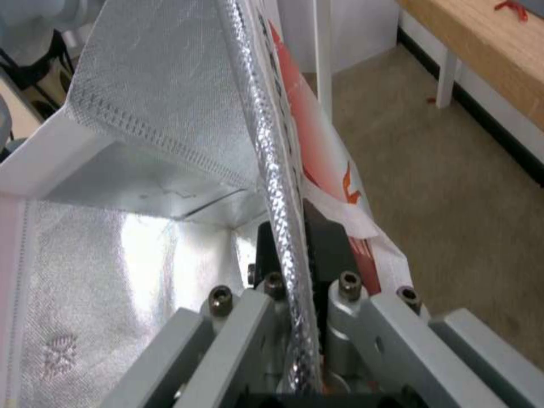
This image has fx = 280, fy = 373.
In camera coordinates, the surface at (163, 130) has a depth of 162 mm.
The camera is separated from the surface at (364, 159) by 1119 mm.
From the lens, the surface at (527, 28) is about 181 mm away.
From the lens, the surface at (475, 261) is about 812 mm away.
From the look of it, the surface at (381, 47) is 1436 mm from the camera.
